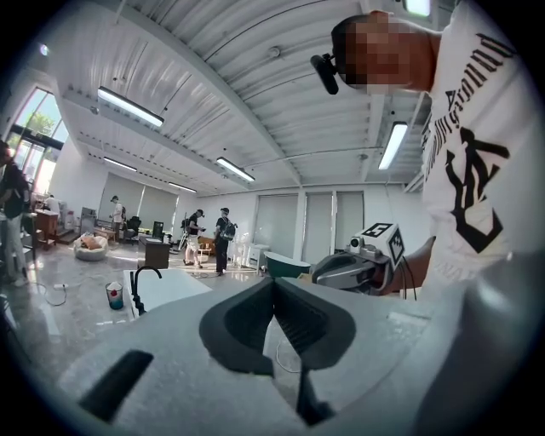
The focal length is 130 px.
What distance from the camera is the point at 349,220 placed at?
3286 millimetres

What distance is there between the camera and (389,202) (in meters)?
2.764

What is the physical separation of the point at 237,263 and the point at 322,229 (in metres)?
2.919

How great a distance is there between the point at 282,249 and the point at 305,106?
366.9 centimetres

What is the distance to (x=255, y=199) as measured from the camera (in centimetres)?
460.7

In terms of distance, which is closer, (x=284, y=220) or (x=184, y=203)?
(x=284, y=220)

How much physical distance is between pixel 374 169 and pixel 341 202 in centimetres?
125.9

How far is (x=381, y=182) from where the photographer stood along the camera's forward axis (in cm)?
274.9

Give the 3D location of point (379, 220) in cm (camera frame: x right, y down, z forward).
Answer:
(283.2, 13.3, 285.4)

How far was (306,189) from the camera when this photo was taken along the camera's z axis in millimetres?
3902

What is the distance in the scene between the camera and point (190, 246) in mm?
3235

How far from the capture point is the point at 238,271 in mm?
3570

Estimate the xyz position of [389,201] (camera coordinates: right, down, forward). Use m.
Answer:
(3.151, -0.372, 2.766)

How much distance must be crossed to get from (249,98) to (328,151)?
1.535 metres

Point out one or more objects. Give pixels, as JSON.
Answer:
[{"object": "hall", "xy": [224, 238]}, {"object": "trash can", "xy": [115, 295]}]

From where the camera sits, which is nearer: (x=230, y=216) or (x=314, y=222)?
(x=314, y=222)

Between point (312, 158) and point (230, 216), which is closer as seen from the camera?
point (312, 158)

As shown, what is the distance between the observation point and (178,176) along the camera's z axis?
4.185 m
